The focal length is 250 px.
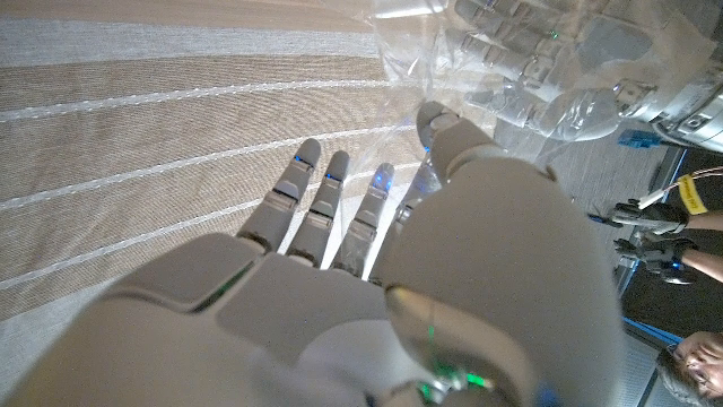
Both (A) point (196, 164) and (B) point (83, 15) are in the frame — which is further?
(A) point (196, 164)

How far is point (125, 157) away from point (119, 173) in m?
0.027

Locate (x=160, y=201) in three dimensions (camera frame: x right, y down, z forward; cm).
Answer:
(-35.6, -1.3, 45.5)

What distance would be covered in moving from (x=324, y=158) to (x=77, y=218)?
1.451ft

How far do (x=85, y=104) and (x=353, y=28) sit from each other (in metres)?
0.480

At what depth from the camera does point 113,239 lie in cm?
43.4

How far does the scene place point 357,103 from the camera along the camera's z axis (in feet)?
2.012

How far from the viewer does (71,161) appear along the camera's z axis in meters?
0.380

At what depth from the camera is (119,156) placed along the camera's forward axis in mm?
407

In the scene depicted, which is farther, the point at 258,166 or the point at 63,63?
the point at 258,166

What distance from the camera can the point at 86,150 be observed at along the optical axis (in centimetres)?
38.6

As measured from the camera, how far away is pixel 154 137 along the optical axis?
0.423m

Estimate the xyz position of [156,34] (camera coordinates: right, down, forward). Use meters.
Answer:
(-0.313, -0.253, 0.392)

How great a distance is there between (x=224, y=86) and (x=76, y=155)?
0.785 ft

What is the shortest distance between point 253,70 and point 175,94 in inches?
5.44

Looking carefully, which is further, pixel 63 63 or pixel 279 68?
pixel 279 68

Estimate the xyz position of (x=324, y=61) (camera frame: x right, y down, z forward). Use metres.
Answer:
(-0.070, -0.299, 0.546)

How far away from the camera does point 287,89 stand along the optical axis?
20.45 inches

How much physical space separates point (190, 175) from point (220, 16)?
0.827ft

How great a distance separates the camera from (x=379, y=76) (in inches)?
24.66

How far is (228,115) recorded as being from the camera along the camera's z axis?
1.553 feet
